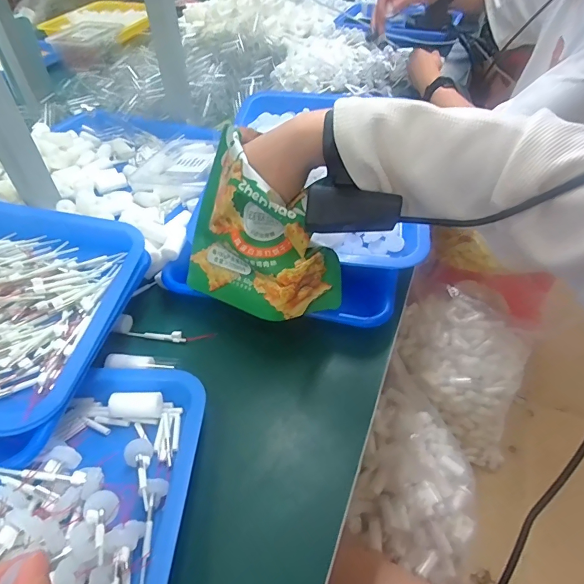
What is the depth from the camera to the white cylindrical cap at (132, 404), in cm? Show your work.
Opposite edges: (107, 406), (163, 405)
Actual span across the line of sight ≈ 4.7 cm
Span in the image = √((163 - 107)² + (406 - 405)²) = 56 px
Focal length ≈ 410 px
Depth = focal length · actual span / span in the image = 410 · 4.7 / 56 = 34.4 cm
